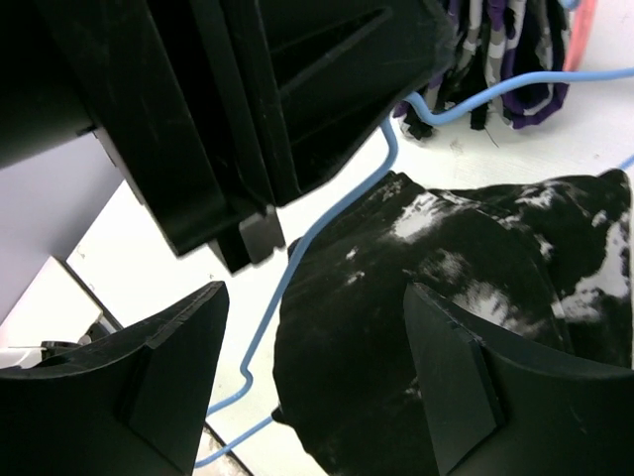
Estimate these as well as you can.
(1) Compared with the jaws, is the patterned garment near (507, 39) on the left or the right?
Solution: right
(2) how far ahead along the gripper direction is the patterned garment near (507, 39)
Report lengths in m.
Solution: 0.264 meters
